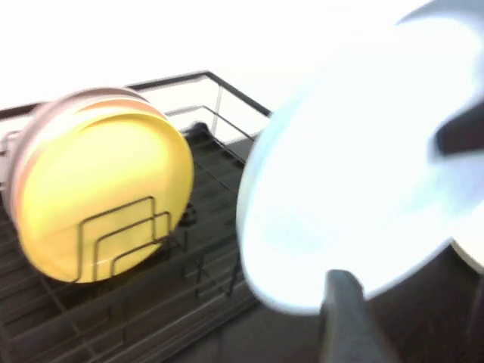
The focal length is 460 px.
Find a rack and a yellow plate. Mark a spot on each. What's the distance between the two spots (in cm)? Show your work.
Rack: pixel (140, 315), depth ≈ 49.8 cm
Yellow plate: pixel (115, 160), depth ≈ 47.8 cm
Difference across the image ≈ 16.9 cm
Depth difference = 49.8 − 47.8 = 2.0 cm
Straight-line distance = √(difference across the image² + depth difference²) = √(16.9² + 2.0²) = 17.0 cm
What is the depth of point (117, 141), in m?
0.468
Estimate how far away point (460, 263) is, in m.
0.651
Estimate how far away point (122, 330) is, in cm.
48.3
